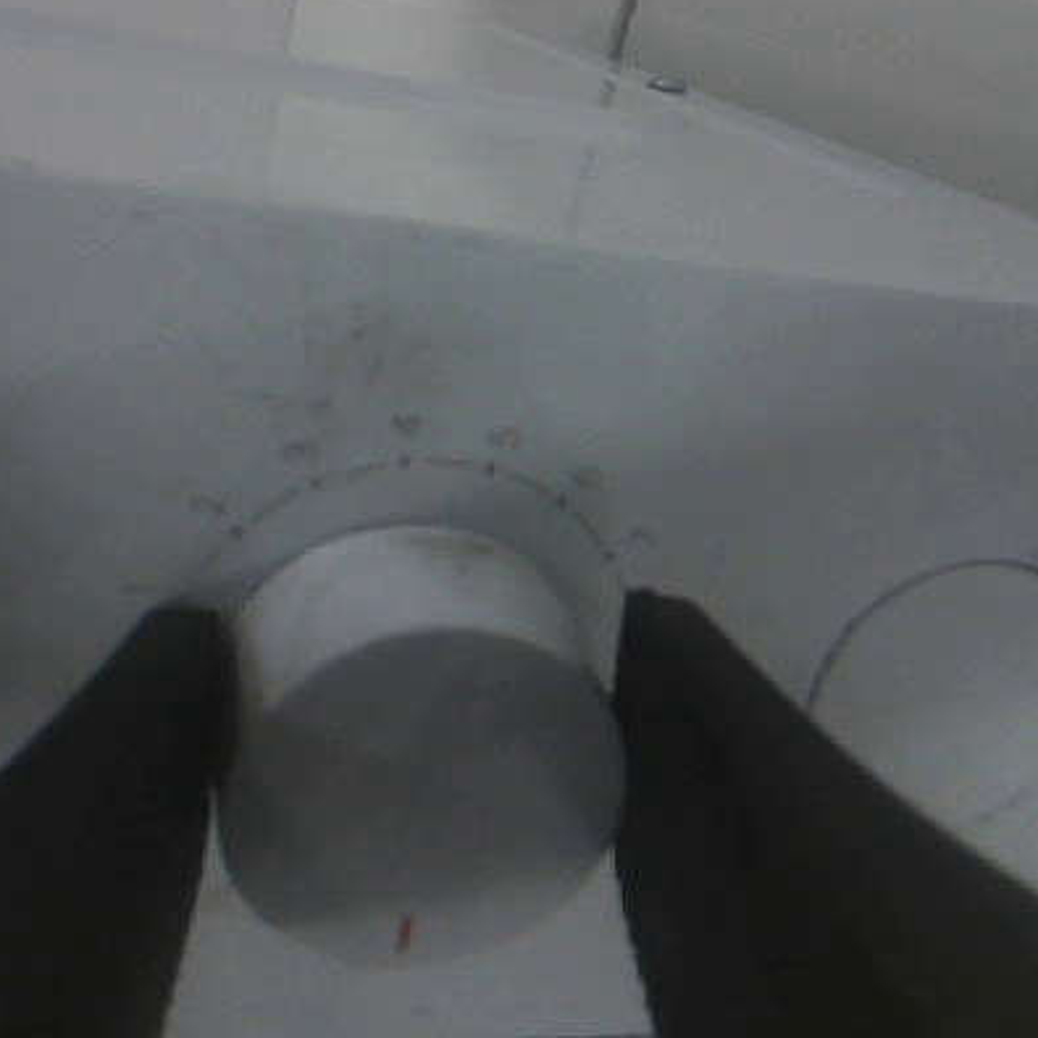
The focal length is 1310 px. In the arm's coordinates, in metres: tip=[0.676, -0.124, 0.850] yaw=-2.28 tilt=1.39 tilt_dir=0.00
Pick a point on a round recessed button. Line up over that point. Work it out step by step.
Round recessed button: pixel (963, 687)
Where the gripper would land: (411, 698)
Gap right in the image ≈ -0.004 m
Gap up in the image ≈ 0.006 m
Image right, in the arm's axes = (cos(yaw), sin(yaw)) = (cos(-2.28), sin(-2.28)) = (-0.651, -0.759)
Image up, in the arm's axes = (-sin(yaw), cos(yaw)) = (0.759, -0.651)
Move = gap right · image right + gap up · image up = -0.004 · (-0.651, -0.759) + 0.006 · (0.759, -0.651) = (0.007, -0.001) m
New position = tip + move = (0.676, -0.124) + (0.007, -0.001) = (0.683, -0.125) m
Length of the move = √(0.007² + (-0.001)²) = 0.007 m
Lined up already (within 0.02 m)? 0.007 < 0.02, so yes
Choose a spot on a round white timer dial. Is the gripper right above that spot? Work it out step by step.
Round white timer dial: pixel (416, 734)
Where the gripper would land: (411, 698)
Gap right in the image ≈ 0.010 m
Gap up in the image ≈ -0.005 m
Image right, in the arm's axes = (cos(yaw), sin(yaw)) = (cos(-2.28), sin(-2.28)) = (-0.651, -0.759)
Image up, in the arm's axes = (-sin(yaw), cos(yaw)) = (0.759, -0.651)
Move = gap right · image right + gap up · image up = 0.010 · (-0.651, -0.759) + (-0.005) · (0.759, -0.651) = (-0.010, -0.004) m
New position = tip + move = (0.676, -0.124) + (-0.010, -0.004) = (0.666, -0.128) m
Length of the move = √((-0.010)² + (-0.004)²) = 0.011 m
Lined up (within 0.02 m)? 0.011 < 0.02, so yes
